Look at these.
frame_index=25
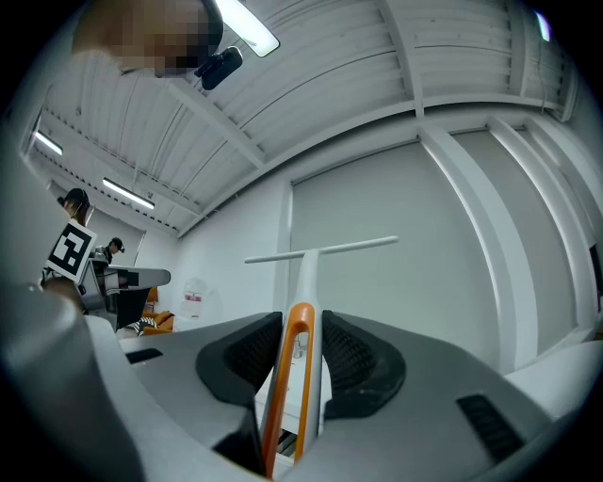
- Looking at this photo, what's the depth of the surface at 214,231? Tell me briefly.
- About 2.14 metres.
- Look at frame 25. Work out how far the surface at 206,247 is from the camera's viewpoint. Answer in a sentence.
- That's 2.09 metres.
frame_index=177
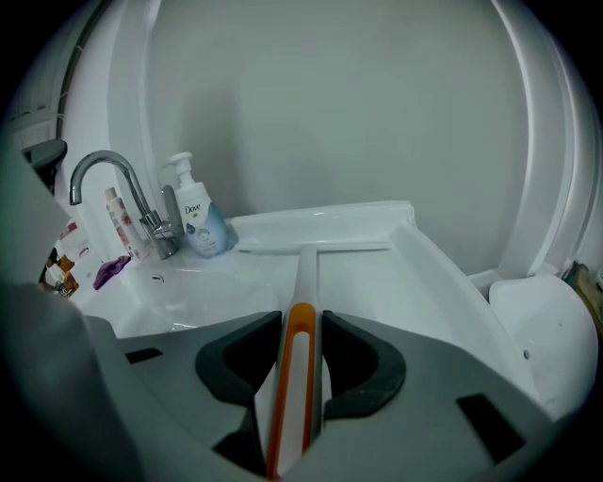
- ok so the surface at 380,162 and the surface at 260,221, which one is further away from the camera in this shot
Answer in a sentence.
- It would be the surface at 380,162.
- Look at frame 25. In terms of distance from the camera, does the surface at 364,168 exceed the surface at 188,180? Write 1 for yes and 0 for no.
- 0
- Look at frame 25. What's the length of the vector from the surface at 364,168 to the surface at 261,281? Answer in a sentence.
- I get 1.45 metres.
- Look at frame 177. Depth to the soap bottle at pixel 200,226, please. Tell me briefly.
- About 0.18 metres from the camera.
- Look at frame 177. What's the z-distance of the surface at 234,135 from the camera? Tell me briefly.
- Looks like 0.29 metres.
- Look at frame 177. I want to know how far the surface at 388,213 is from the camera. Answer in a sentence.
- Its depth is about 0.20 metres.
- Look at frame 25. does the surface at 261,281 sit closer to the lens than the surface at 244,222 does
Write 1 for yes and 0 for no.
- 1
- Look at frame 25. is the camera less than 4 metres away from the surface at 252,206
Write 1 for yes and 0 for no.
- 1
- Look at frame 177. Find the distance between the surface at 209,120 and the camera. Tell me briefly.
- Depth: 0.27 metres.
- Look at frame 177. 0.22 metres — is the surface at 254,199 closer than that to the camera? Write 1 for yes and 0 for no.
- 0
